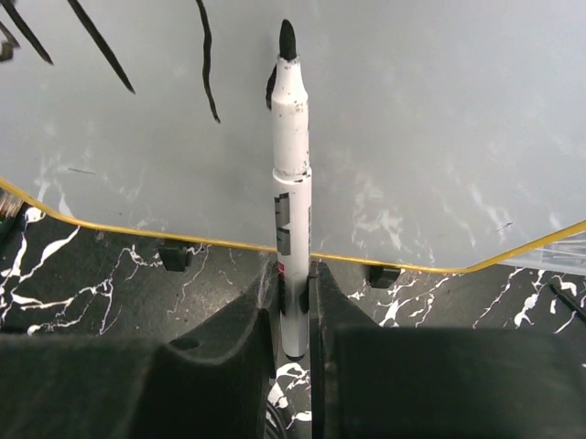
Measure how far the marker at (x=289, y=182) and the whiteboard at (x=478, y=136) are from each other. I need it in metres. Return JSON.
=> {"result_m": 0.059}
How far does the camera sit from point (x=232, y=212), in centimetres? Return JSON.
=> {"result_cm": 20.7}
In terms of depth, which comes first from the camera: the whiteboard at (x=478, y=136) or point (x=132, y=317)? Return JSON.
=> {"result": "whiteboard at (x=478, y=136)"}
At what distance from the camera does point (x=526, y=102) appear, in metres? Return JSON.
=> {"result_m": 0.097}
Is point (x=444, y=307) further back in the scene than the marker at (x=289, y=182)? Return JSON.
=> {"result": true}
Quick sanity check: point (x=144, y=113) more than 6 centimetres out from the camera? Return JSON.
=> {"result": true}
